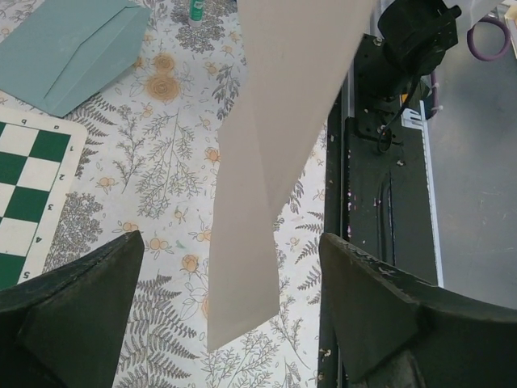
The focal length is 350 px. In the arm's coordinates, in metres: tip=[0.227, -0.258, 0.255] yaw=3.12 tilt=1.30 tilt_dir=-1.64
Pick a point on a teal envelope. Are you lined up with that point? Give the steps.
Teal envelope: at (73, 46)
Going straight down, the gripper lands at: (191, 308)
Error right in the picture ≈ -0.176 m
Error up in the picture ≈ 0.327 m
Picture right, in the arm's axes = (cos(yaw), sin(yaw)) = (cos(3.12), sin(3.12)) = (-1.000, 0.022)
Picture up, in the arm's axes = (-sin(yaw), cos(yaw)) = (-0.022, -1.000)
Move = error right * picture right + error up * picture up = -0.176 * (-1.000, 0.022) + 0.327 * (-0.022, -1.000) = (0.169, -0.331) m
Target = tip + move = (0.227, -0.258) + (0.169, -0.331) = (0.396, -0.589) m
Distance to move = sqrt(0.169^2 + (-0.331)^2) = 0.372 m
Lined up (within 0.02 m)? 0.372 >= 0.02, so no
